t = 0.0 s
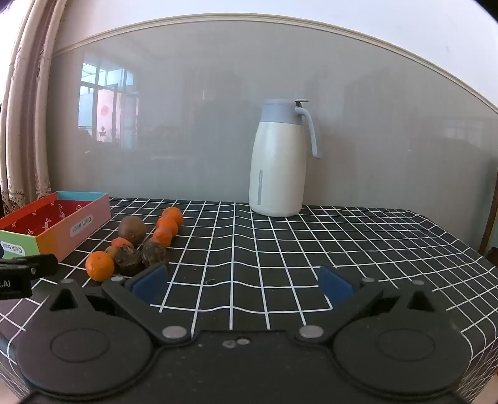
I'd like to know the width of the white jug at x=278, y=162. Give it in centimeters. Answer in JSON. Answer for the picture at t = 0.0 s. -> {"value_cm": 12.6}
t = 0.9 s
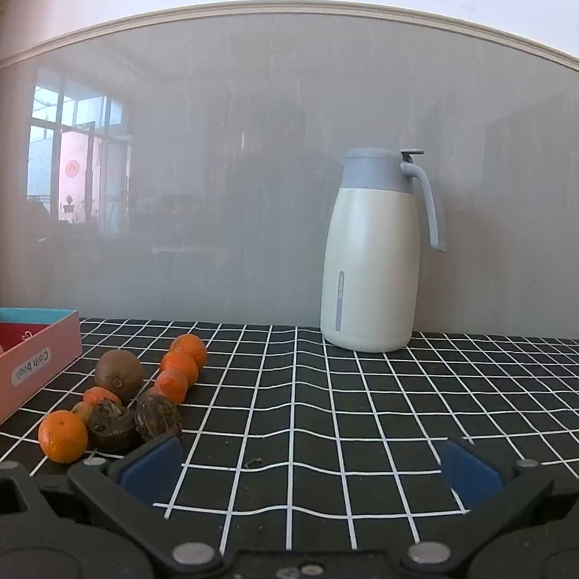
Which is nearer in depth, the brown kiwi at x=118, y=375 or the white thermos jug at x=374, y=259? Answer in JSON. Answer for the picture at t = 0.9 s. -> {"value": "brown kiwi"}
